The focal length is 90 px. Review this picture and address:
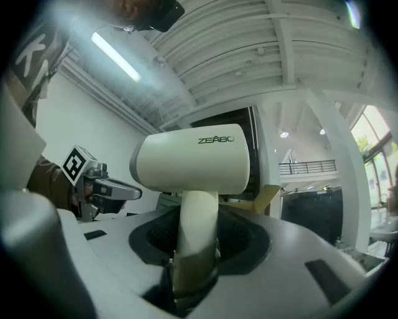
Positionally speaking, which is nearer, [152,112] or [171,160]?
[171,160]

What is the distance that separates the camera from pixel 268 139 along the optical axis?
3.266 ft

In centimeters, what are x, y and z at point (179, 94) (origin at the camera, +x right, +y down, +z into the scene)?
(-36.7, -116.3, 147.8)

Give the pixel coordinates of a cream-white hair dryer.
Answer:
[193,166]

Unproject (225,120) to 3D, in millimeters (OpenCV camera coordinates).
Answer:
(525, -790, 1814)

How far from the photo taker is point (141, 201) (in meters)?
2.18

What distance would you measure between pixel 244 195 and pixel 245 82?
1992mm

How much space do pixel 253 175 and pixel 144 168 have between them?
2541 mm

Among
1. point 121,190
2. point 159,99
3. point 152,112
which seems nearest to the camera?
point 121,190

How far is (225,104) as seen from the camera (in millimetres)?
1440

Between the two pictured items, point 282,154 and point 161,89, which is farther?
point 282,154

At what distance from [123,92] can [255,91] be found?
8.965ft

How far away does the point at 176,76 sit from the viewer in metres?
1.29

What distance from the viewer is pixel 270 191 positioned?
0.66 m

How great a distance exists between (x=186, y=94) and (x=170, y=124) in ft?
2.64

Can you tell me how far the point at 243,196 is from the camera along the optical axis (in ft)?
5.24

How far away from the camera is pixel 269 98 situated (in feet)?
3.66

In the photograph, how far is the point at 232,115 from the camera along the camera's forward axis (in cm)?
171.7
